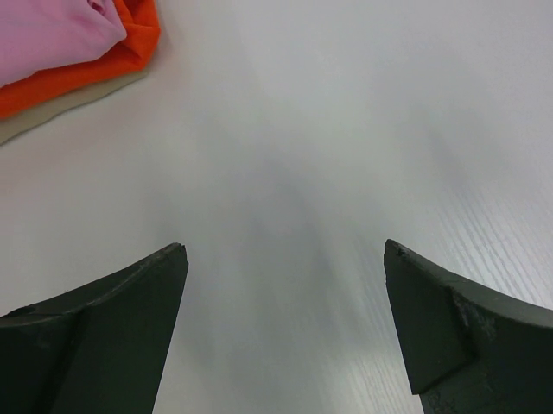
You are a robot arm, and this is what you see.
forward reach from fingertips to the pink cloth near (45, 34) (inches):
5.0
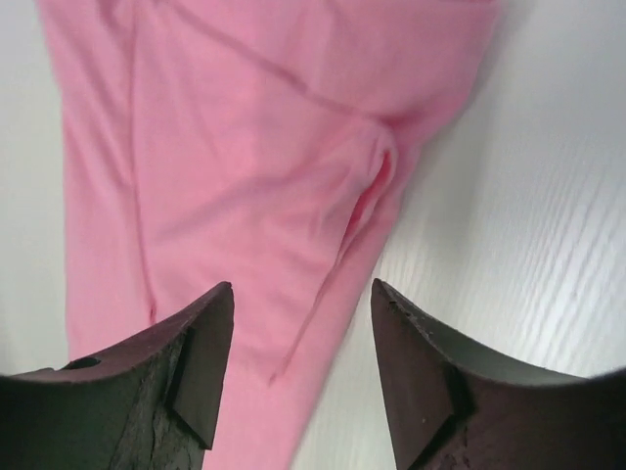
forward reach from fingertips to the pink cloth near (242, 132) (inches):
4.3
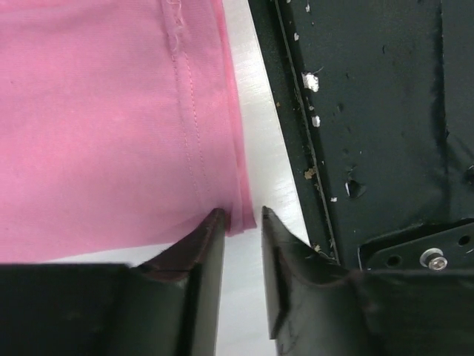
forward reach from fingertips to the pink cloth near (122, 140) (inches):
1.0
